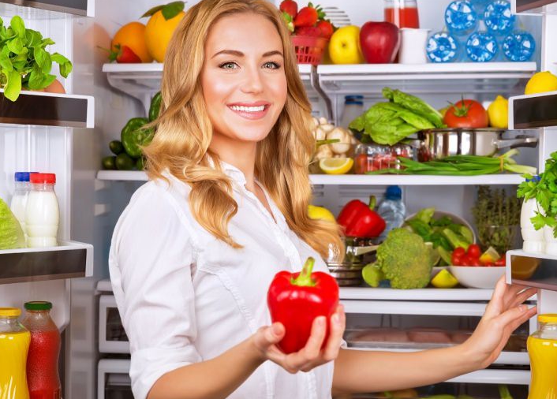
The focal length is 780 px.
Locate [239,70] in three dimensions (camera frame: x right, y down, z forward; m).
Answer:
(-0.06, -0.21, 1.28)

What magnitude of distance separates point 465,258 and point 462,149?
35cm

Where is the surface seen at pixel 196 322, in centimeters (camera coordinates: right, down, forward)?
(-12, 18, 116)

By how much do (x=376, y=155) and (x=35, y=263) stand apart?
121cm

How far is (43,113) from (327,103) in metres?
1.25

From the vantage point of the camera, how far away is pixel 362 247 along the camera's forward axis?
259 cm

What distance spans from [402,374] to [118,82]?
1.70m

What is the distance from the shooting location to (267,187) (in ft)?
4.96

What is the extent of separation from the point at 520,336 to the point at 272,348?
1822mm

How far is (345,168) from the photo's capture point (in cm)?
257

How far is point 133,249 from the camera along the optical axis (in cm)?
112

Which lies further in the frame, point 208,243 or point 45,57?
point 45,57

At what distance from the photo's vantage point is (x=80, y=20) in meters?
2.36

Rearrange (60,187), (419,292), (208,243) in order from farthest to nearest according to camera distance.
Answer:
(419,292) → (60,187) → (208,243)

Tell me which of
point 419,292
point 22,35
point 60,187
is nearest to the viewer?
point 22,35

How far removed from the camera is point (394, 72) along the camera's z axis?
99.0 inches

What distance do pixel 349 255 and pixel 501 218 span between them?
1.71 ft

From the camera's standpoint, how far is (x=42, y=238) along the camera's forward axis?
186 cm

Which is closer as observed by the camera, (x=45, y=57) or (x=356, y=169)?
(x=45, y=57)

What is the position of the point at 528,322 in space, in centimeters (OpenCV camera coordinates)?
(83, 41, 258)

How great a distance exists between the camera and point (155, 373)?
3.45 ft

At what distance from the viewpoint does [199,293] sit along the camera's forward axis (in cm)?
117
